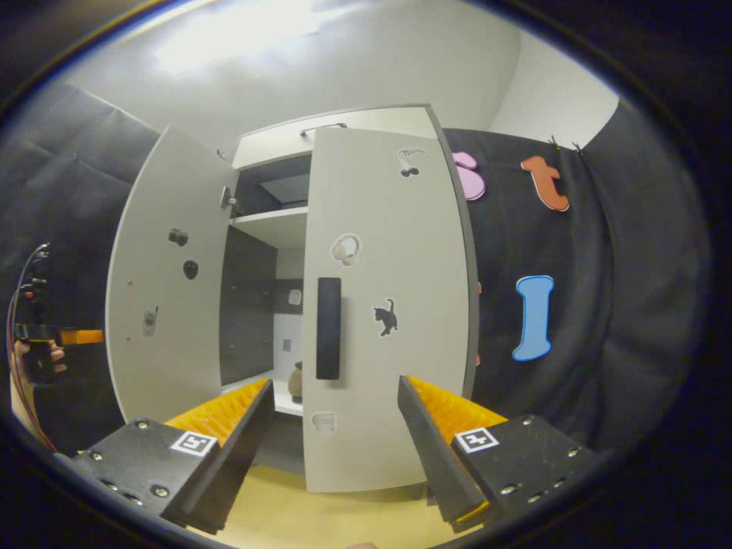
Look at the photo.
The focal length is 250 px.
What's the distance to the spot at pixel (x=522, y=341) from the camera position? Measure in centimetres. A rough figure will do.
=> 65 centimeters
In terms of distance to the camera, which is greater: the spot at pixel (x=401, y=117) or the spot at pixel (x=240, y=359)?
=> the spot at pixel (x=240, y=359)
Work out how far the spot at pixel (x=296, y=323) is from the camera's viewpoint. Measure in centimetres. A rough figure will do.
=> 68 centimeters
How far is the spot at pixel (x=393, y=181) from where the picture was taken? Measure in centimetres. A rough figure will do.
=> 37 centimeters
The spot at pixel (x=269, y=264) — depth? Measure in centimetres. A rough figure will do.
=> 68 centimeters
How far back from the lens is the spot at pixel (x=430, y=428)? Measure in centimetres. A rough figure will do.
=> 8 centimeters
